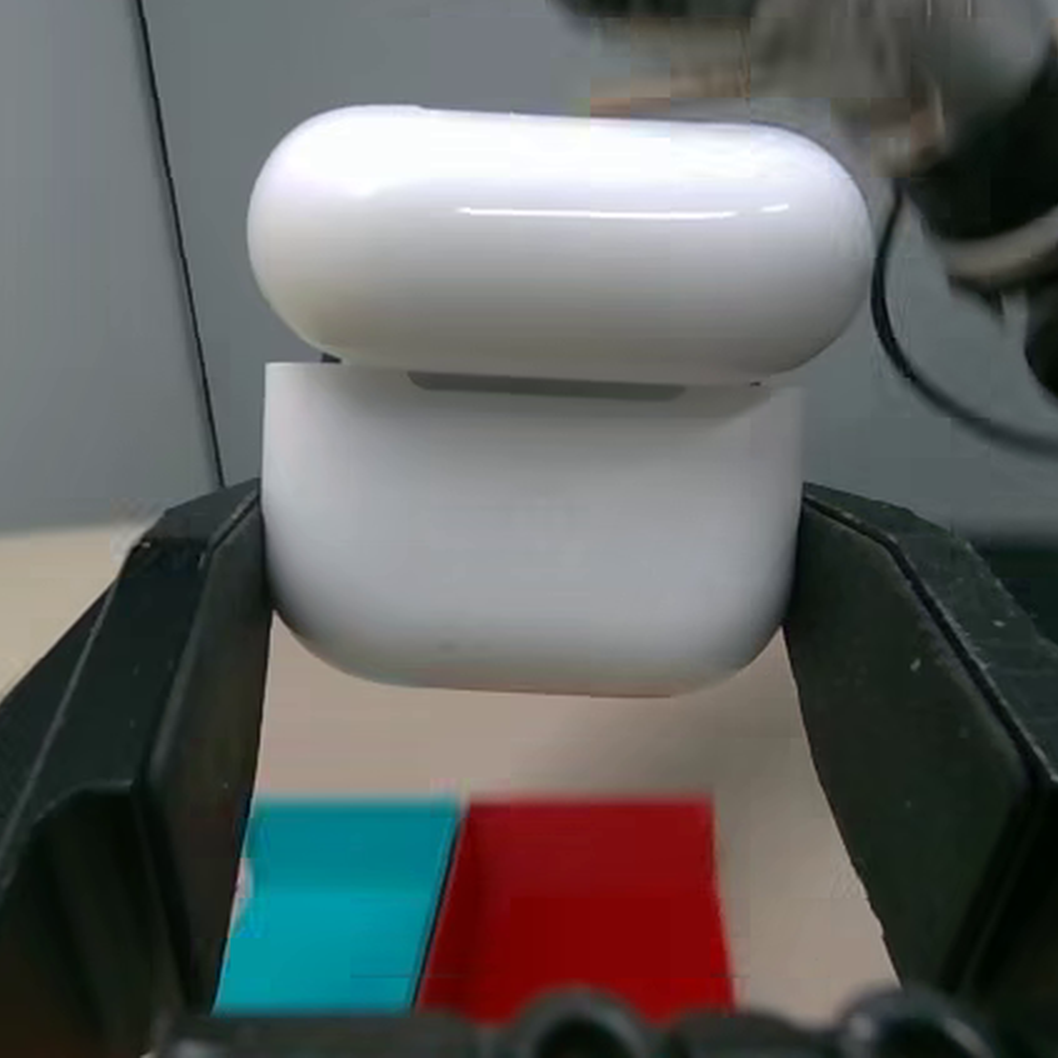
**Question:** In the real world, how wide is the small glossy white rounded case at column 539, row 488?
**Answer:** Around 1.9 in

